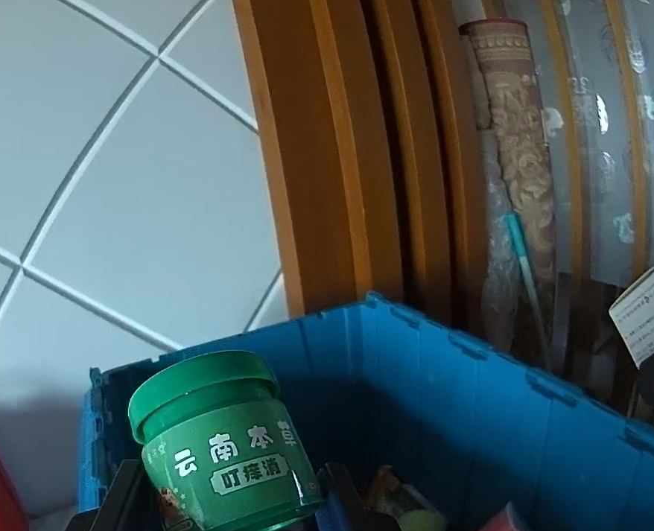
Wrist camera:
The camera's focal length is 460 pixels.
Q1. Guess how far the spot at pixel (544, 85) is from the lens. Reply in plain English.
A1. The range from the camera to the spot at pixel (544, 85) is 1.198 meters.

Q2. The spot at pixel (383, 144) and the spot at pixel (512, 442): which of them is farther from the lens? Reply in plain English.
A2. Seen from the camera, of the spot at pixel (383, 144) and the spot at pixel (512, 442) the further one is the spot at pixel (383, 144).

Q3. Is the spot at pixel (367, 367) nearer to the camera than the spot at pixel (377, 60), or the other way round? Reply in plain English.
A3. Of the two, the spot at pixel (377, 60) and the spot at pixel (367, 367), the one nearest the camera is the spot at pixel (367, 367).

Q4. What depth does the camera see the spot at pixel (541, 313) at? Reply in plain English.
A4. The camera is separated from the spot at pixel (541, 313) by 1.108 meters.

